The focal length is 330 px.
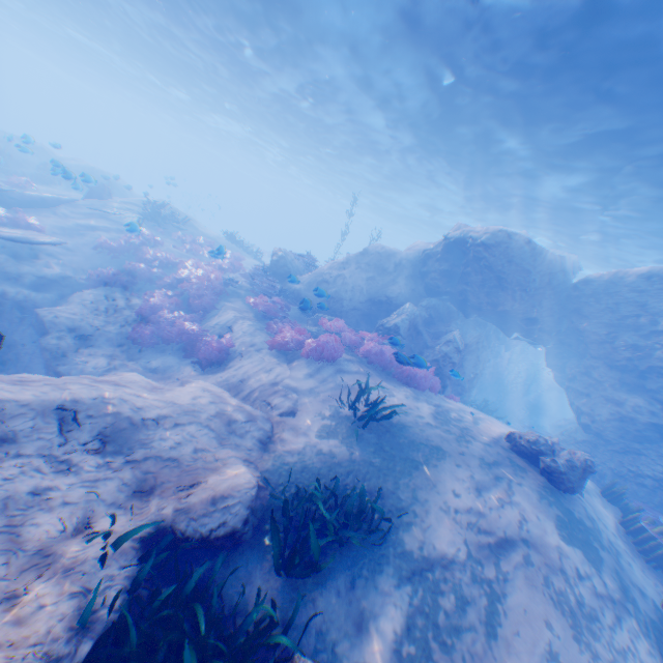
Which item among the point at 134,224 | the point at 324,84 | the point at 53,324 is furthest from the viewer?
the point at 324,84

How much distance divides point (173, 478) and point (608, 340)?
51.3ft

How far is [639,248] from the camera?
780 inches

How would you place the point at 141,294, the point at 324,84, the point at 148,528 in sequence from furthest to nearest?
the point at 324,84
the point at 141,294
the point at 148,528

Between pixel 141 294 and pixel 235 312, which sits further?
pixel 141 294

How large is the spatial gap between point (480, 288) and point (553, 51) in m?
7.86

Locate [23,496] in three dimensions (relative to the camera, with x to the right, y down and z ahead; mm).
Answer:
(-3998, 2144, 4301)

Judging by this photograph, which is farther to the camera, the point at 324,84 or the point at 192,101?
the point at 192,101

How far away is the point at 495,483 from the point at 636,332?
10165 mm

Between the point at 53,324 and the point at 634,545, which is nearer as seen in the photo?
the point at 634,545

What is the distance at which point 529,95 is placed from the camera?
1180cm

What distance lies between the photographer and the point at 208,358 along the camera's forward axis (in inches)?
427

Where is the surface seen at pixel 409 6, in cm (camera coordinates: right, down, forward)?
(246, -1021, 1042)

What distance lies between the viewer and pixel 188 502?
4.92 meters

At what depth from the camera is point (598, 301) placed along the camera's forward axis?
1343 centimetres

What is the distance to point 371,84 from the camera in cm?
1577

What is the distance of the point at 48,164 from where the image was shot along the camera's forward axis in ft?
79.4

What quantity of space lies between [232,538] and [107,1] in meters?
30.3

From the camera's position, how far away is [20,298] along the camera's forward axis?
1164 cm

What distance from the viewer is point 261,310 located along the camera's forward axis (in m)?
12.9

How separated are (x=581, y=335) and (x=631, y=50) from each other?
32.6 ft

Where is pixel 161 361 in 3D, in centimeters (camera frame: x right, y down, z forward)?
(-574, 99, 1116)

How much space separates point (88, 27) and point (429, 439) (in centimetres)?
3920
